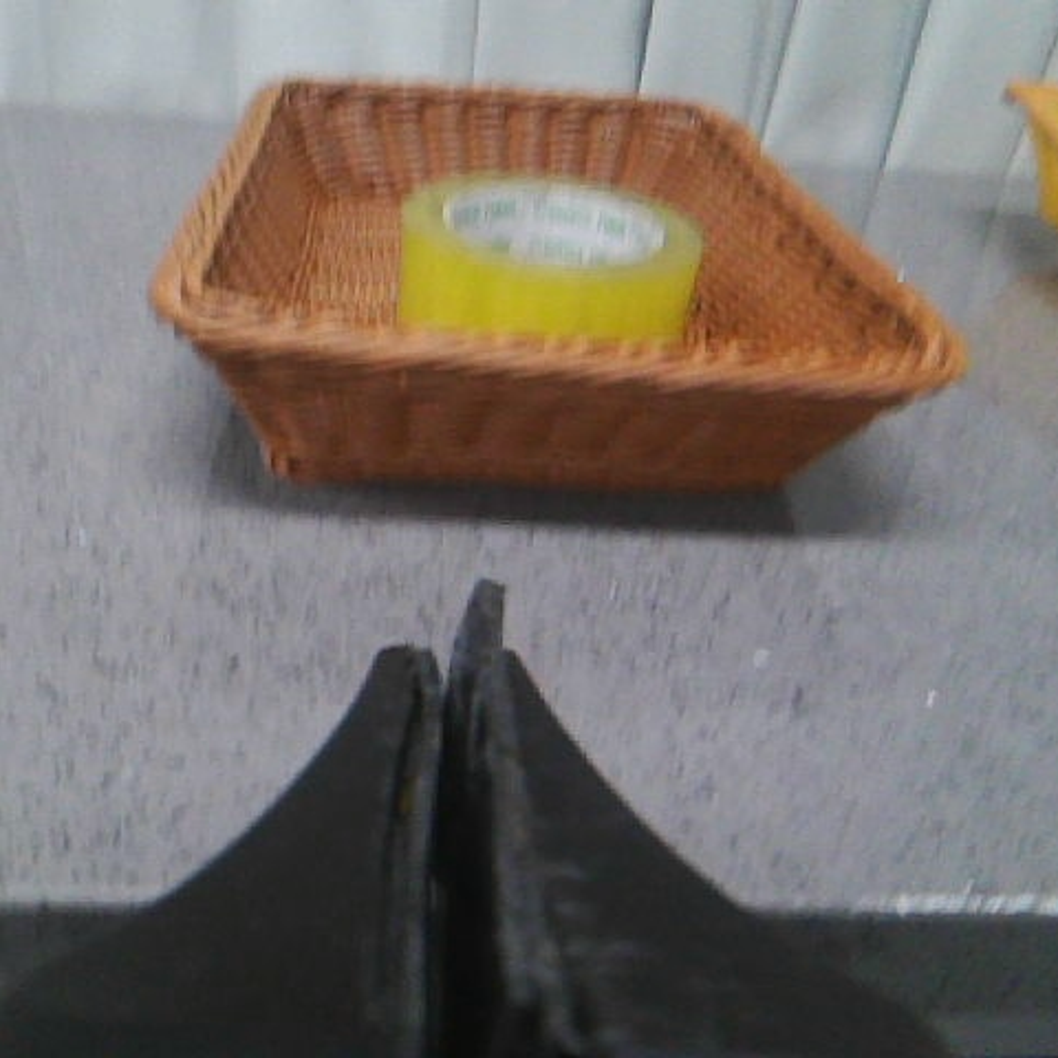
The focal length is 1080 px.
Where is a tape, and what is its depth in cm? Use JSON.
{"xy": [479, 252], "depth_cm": 36.4}
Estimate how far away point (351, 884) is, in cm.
6.6
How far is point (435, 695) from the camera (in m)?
0.11
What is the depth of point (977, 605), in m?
0.32
